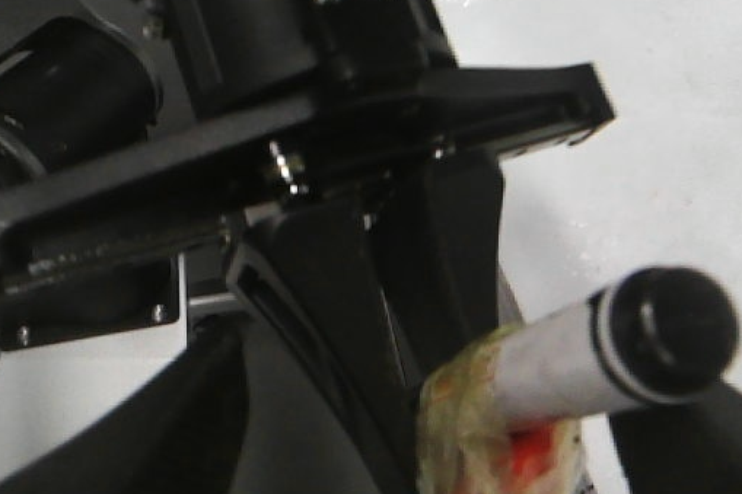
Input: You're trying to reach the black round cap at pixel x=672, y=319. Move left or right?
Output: right
